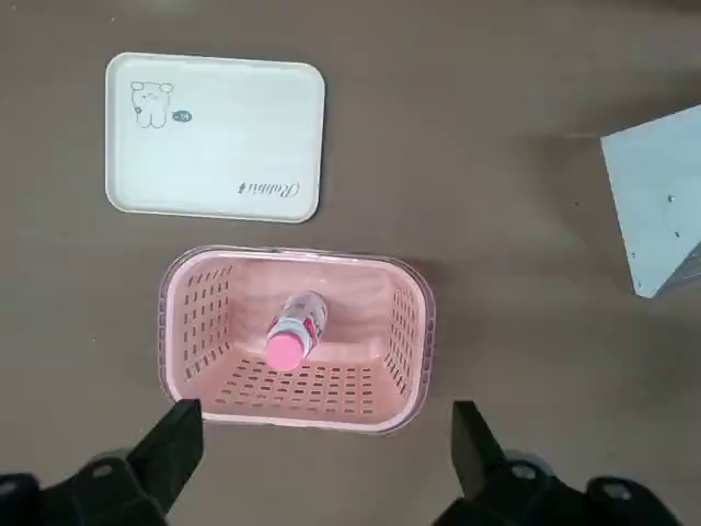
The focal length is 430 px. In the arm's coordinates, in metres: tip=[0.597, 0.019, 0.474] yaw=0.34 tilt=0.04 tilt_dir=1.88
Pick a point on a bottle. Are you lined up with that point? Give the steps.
Bottle: pixel (297, 332)
Where the gripper would land: (351, 275)
Offset right in the picture ≈ -0.055 m
Offset up in the picture ≈ -0.041 m
Picture right, in the arm's axes = (cos(yaw), sin(yaw)) = (cos(0.34), sin(0.34)) = (0.943, 0.333)
Picture up, in the arm's axes = (-sin(yaw), cos(yaw)) = (-0.333, 0.943)
Move = offset right · picture right + offset up · picture up = -0.055 · (0.943, 0.333) + (-0.041) · (-0.333, 0.943) = (-0.038, -0.057) m
Goal = tip + move = (0.597, 0.019) + (-0.038, -0.057) = (0.559, -0.038) m
Length of the move = √((-0.038)² + (-0.057)²) = 0.069 m
Lined up (within 0.02 m)? 0.069 ≥ 0.02, so no
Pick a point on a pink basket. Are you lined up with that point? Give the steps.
Pink basket: pixel (297, 421)
Where the gripper would land: (351, 275)
Offset right in the picture ≈ -0.060 m
Offset up in the picture ≈ -0.149 m
Picture right, in the arm's axes = (cos(yaw), sin(yaw)) = (cos(0.34), sin(0.34)) = (0.943, 0.333)
Picture up, in the arm's axes = (-sin(yaw), cos(yaw)) = (-0.333, 0.943)
Move = offset right · picture right + offset up · picture up = -0.060 · (0.943, 0.333) + (-0.149) · (-0.333, 0.943) = (-0.007, -0.160) m
Goal = tip + move = (0.597, 0.019) + (-0.007, -0.160) = (0.590, -0.141) m
Length of the move = √((-0.007)² + (-0.160)²) = 0.160 m
Lined up (within 0.02 m)? 0.160 ≥ 0.02, so no
